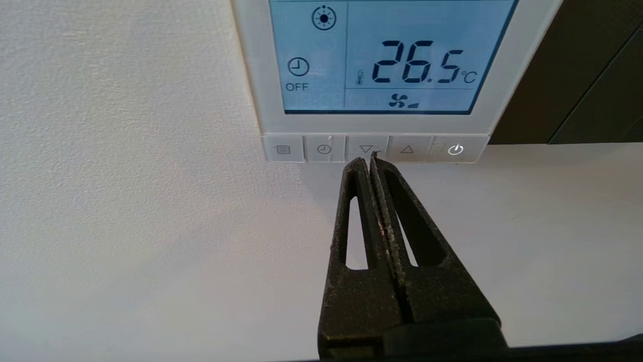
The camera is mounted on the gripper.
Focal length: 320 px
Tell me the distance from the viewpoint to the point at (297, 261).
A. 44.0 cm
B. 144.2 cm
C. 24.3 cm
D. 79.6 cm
C

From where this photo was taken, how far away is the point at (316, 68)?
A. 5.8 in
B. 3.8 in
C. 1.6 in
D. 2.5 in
B

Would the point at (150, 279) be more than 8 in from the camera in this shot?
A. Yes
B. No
A

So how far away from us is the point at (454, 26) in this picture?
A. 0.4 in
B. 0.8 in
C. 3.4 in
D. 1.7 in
C

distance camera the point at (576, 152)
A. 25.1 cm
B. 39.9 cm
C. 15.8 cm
C

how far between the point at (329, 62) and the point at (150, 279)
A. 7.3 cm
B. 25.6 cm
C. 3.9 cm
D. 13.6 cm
B

